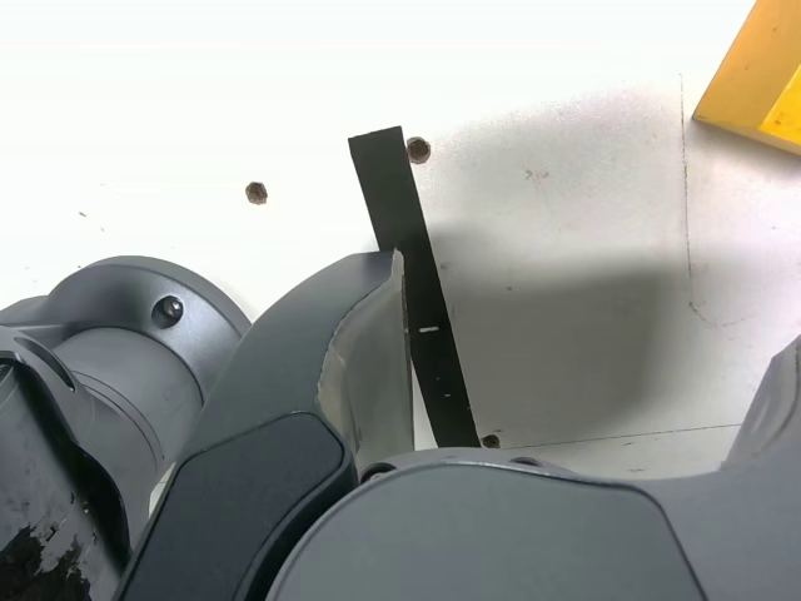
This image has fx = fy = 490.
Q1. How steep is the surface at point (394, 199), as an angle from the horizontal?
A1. 0°

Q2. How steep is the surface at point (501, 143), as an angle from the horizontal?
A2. 0°

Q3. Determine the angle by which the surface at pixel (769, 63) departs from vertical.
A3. 1°

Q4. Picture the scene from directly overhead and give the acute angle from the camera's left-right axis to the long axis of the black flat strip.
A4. 75°

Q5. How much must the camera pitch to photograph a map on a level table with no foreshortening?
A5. 27°

